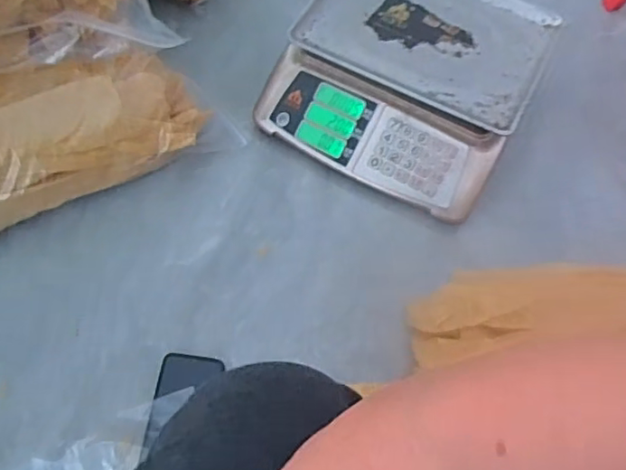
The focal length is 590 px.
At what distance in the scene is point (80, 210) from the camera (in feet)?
2.706

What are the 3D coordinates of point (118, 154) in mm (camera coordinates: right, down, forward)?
(-251, -104, 756)

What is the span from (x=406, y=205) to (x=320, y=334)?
0.712 ft

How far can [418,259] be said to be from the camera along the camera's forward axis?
2.636 feet

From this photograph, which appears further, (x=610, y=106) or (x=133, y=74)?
(x=610, y=106)

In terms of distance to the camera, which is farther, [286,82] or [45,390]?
[286,82]

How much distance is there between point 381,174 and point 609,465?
24.42 inches

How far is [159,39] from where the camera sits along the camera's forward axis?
72.4 cm

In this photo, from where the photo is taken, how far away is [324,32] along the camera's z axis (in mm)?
842

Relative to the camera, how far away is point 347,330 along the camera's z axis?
0.768 meters

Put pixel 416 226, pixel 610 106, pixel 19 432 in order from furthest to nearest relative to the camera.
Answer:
1. pixel 610 106
2. pixel 416 226
3. pixel 19 432

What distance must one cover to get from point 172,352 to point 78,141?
0.949 feet

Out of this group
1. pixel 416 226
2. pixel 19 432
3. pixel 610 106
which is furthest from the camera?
pixel 610 106

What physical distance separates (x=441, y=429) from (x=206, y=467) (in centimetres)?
11.3

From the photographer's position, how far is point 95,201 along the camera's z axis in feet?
2.734

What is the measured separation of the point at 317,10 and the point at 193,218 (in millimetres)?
349

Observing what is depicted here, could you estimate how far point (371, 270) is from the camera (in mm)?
799

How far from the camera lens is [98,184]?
2.548ft

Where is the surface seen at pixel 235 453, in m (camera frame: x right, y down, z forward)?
(-0.036, 0.099, 0.272)

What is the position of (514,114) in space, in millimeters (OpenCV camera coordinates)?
(266, -159, 786)

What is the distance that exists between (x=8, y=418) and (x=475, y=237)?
2.081 ft

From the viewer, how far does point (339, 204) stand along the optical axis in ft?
2.765

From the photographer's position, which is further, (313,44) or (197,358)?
(313,44)
